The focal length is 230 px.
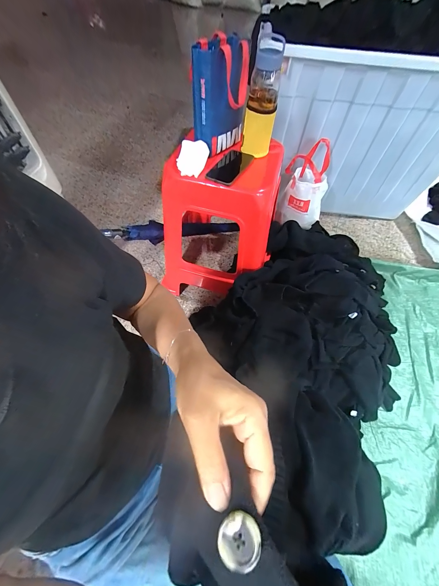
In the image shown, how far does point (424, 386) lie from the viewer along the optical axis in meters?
0.800

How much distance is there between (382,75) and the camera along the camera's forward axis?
76.3 cm

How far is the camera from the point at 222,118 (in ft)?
1.945

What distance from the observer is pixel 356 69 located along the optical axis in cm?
74.8

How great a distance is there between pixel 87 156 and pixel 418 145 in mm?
1689

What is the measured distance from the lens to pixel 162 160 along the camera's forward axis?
4.747ft

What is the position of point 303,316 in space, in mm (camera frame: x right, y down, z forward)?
(237, 65, 657)

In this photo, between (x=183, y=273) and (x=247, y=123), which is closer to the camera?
(x=247, y=123)

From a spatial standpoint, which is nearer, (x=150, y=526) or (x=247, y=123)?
(x=150, y=526)

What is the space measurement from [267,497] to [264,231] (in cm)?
61.6

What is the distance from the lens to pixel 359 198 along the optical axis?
44.27 inches

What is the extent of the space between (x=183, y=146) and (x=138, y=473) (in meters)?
0.702

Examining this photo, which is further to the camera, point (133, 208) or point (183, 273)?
point (133, 208)

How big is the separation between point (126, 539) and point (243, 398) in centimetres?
32.4

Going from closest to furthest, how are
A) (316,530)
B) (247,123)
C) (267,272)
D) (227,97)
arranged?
(316,530), (227,97), (247,123), (267,272)

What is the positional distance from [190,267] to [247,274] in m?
0.210

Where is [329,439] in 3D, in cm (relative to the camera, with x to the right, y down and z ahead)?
(17.3, 23.0, 36.6)

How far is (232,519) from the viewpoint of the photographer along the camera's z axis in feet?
0.496

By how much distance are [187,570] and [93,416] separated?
0.730 ft

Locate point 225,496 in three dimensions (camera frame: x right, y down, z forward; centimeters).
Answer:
(0.4, 14.5, 16.6)

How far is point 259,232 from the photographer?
2.174 ft

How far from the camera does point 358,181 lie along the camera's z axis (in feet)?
3.551

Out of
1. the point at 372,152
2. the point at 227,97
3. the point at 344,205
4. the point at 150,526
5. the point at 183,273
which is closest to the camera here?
the point at 150,526
